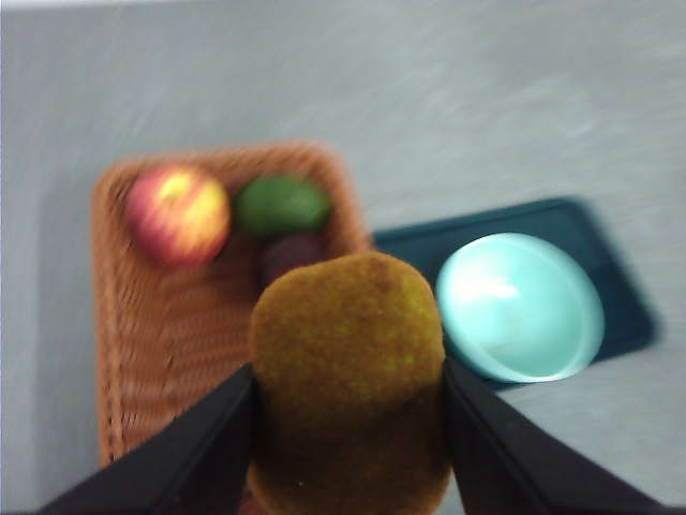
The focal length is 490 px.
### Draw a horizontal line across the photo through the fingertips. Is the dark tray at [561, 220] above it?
yes

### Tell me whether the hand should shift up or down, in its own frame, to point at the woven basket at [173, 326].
down

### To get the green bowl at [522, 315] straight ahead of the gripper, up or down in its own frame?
down

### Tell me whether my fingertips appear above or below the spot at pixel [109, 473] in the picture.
above

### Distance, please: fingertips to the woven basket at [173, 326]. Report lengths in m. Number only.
0.291

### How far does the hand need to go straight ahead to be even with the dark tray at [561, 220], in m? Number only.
0.370

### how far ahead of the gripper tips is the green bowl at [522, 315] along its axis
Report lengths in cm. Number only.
28.2

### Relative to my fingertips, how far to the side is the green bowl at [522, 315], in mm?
right: 151

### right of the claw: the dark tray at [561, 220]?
yes

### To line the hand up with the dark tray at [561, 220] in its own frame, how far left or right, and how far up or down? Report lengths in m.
right: 0.211, then down: 0.066

